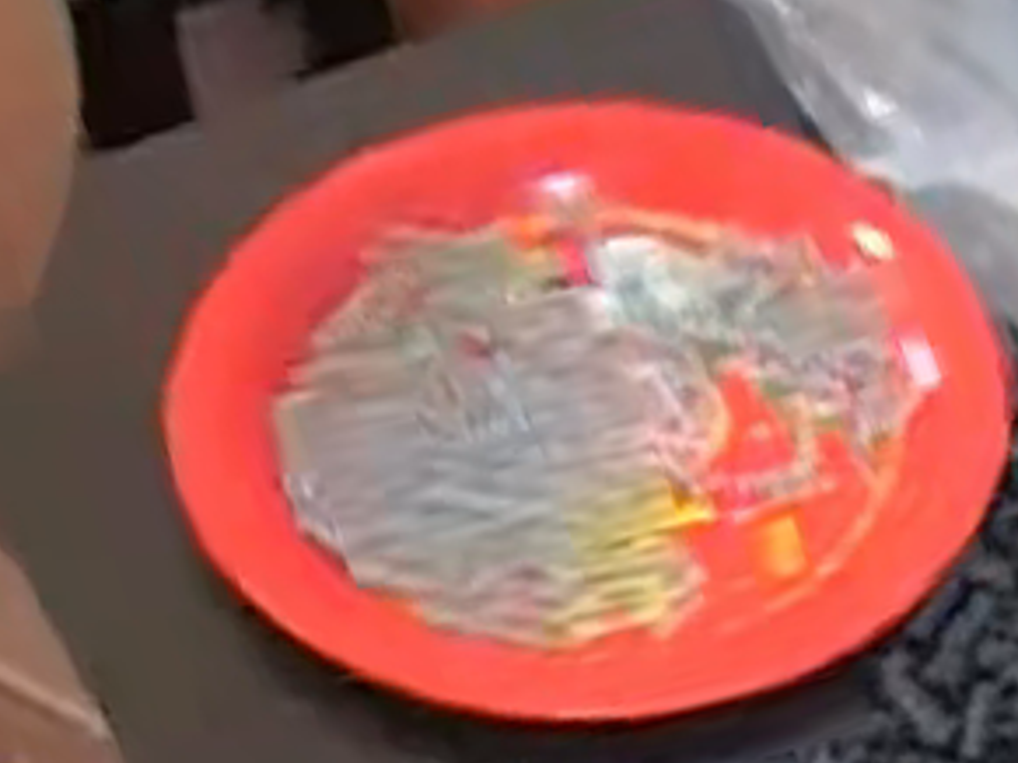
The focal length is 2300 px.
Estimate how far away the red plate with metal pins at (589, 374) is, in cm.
48.5
